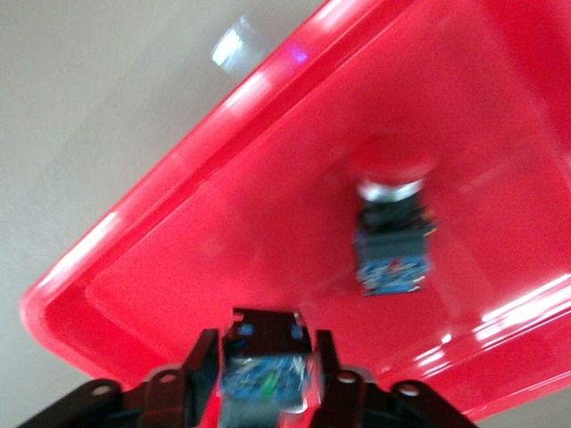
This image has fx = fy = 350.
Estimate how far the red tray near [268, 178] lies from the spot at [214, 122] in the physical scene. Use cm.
5.2 centimetres.
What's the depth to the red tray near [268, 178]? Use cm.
18.8 centimetres.
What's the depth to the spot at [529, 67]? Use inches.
6.1 inches.
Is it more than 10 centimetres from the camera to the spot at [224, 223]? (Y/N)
Y.
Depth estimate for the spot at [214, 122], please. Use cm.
14.4 centimetres.
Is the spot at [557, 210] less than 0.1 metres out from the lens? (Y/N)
N.
